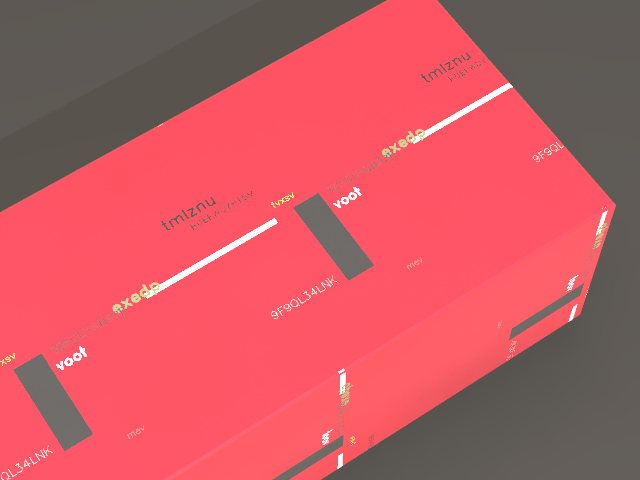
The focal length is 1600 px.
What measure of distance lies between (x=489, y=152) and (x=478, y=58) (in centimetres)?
3.1

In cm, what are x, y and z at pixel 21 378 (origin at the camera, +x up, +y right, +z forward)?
(-3.4, -7.4, 39.8)

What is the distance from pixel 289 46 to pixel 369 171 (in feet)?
0.375

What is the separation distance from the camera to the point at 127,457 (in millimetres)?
388

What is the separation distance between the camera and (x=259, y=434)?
398 millimetres

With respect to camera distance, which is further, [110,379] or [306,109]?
[306,109]

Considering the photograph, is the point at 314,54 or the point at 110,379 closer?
the point at 110,379

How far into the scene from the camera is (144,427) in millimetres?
392

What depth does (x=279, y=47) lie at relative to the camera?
0.528 metres

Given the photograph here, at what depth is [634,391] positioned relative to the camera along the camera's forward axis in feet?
1.541

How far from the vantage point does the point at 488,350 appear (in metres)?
0.455

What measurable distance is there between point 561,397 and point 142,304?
135mm

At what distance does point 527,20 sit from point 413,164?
127mm

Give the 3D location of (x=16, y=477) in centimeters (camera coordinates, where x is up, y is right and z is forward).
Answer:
(-5.7, -7.3, 38.5)

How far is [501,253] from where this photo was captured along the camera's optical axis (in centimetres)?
41.5

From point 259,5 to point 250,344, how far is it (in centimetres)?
17.1

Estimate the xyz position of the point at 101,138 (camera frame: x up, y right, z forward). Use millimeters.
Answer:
(32, -70, 511)

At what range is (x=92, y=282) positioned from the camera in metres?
0.411

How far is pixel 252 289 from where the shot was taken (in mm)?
410

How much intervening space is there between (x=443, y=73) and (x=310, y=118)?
0.130ft
